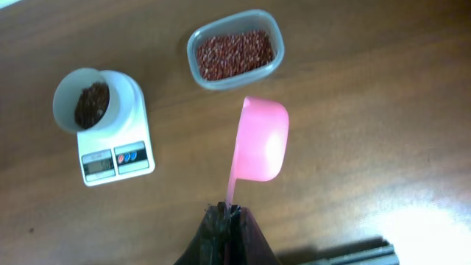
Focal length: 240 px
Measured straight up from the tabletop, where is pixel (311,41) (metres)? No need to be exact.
about 0.00 m
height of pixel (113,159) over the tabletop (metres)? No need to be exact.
about 0.02 m
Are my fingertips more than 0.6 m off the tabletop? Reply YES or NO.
NO
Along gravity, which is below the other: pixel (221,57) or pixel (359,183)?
pixel (359,183)
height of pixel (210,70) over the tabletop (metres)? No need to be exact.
about 0.06 m
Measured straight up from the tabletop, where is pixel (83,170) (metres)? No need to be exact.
about 0.02 m
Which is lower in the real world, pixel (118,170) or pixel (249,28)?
pixel (118,170)
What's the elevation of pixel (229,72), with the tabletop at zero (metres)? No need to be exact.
about 0.05 m
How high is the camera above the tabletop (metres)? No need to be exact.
about 0.45 m
